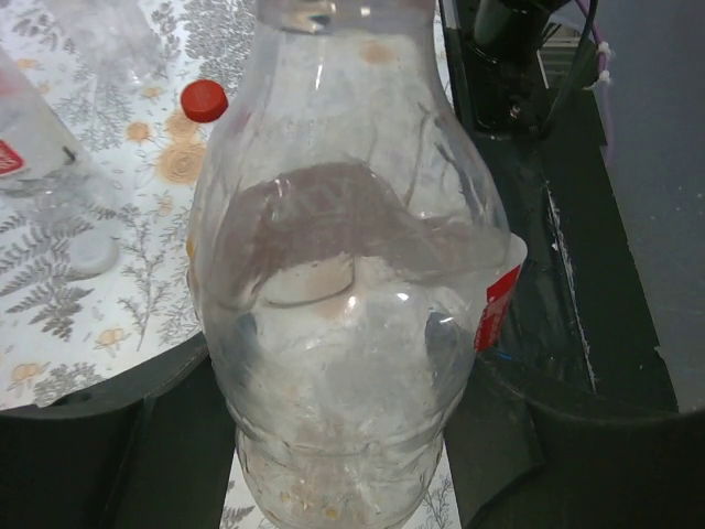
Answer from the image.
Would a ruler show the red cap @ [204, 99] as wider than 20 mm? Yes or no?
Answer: yes
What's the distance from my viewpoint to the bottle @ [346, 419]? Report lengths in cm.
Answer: 8.3 cm
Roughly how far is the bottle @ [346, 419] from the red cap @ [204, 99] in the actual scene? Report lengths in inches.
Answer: 14.3 in
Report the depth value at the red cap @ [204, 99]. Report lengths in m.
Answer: 0.375 m
